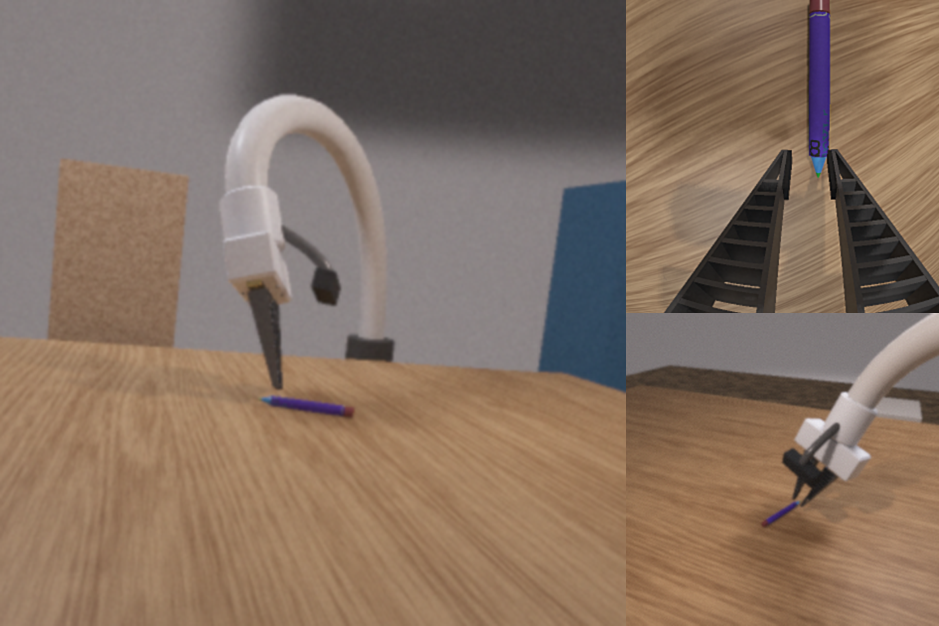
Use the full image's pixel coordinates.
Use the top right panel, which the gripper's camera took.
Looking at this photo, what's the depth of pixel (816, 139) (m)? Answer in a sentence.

Seen from the camera, pixel (816, 139) lies at a depth of 0.109m.

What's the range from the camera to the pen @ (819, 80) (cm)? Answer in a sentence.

Relative to the camera, the pen @ (819, 80) sits at a depth of 9.9cm.

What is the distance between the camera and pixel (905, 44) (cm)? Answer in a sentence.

The distance between the lens and pixel (905, 44) is 11.1cm.

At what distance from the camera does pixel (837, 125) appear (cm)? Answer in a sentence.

In this image, the depth of pixel (837, 125) is roughly 12.0cm.

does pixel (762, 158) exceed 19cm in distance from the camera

No

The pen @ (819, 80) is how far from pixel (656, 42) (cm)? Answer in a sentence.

The pen @ (819, 80) lies at a distance from pixel (656, 42) of about 8.8cm.

